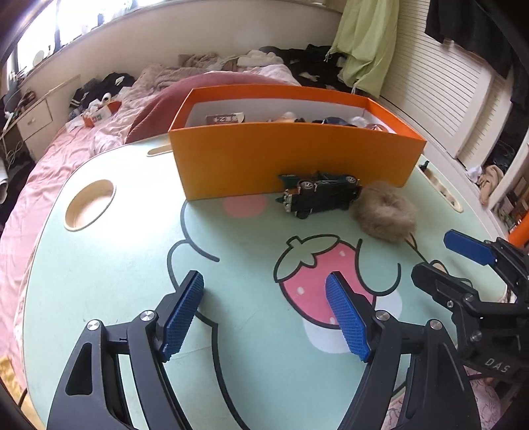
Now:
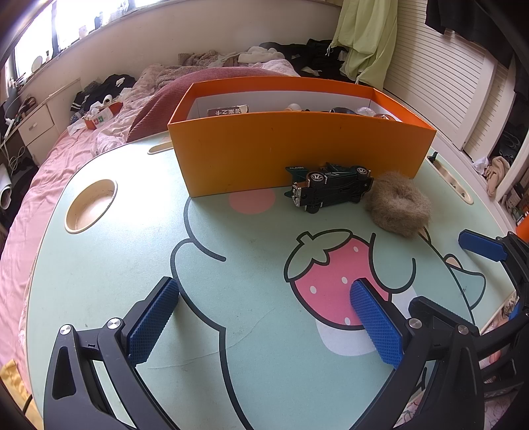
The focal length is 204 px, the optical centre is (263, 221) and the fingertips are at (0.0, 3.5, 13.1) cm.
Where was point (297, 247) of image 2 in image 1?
[286, 251]
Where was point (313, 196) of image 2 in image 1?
[303, 203]
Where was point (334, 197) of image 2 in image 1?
[324, 204]
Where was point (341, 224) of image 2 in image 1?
[329, 230]
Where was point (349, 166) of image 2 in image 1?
[339, 174]
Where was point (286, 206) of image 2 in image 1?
[277, 211]
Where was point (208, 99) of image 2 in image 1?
[207, 105]
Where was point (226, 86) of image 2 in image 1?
[225, 93]
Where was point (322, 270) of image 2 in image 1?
[309, 272]
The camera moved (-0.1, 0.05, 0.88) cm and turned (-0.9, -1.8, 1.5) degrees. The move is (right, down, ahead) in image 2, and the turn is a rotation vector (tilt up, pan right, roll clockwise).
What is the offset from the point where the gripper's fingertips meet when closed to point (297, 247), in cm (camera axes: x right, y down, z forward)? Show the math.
In image 1: (286, 251)
Lens distortion: small
Corrected for the turn = (286, 251) rotated by (0.9, 1.8, -1.5) degrees = (293, 247)
Shift in x = 293 − 297 = -4 px, too small to triangulate
Depth ≈ 13.2 cm
Right of the camera = (x − centre x) × depth ÷ focal length = (297 − 263) × 13.2 ÷ 204 = 2.2 cm
Down from the camera = (y − centre y) × depth ÷ focal length = (247 − 221) × 13.2 ÷ 204 = 1.7 cm
Offset = (right, down, depth) − fingertips = (2.2, 1.7, 13.2) − (0.0, 3.5, 13.1) = (2.2, -1.8, 0.1) cm
Is that point where the fingertips would close? maybe
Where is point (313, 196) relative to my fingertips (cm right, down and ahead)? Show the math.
In image 1: (303, 203)
Lens distortion: small
Corrected for the turn = (303, 203) rotated by (0.9, 1.8, -1.5) degrees = (309, 199)
Shift in x = 309 − 313 = -4 px, too small to triangulate
Depth ≈ 13.9 cm
Right of the camera = (x − centre x) × depth ÷ focal length = (313 − 263) × 13.9 ÷ 204 = 3.4 cm
Down from the camera = (y − centre y) × depth ÷ focal length = (196 − 221) × 13.9 ÷ 204 = -1.7 cm
Offset = (right, down, depth) − fingertips = (3.4, -1.7, 13.9) − (0.0, 3.5, 13.1) = (3.4, -5.2, 0.8) cm
Is that point where the fingertips would close? no
